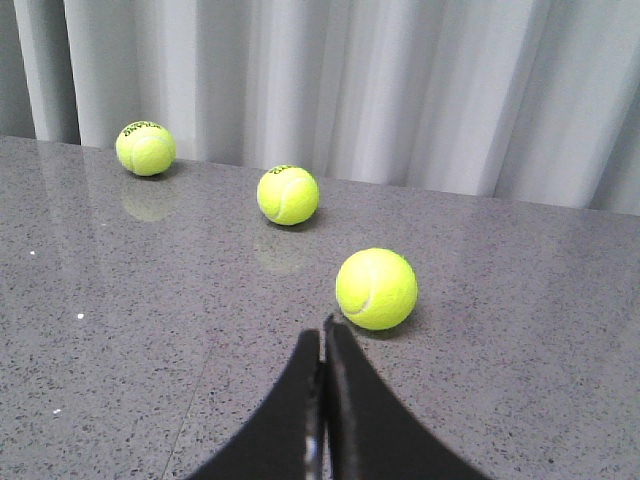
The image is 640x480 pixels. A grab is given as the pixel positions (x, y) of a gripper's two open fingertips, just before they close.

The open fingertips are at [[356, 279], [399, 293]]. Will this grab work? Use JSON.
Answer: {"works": false, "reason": "too_narrow"}

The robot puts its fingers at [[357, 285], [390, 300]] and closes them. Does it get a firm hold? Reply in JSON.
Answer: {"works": false, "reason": "too_narrow"}

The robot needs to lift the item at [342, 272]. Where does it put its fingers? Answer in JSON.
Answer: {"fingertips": [[329, 301], [423, 284]]}

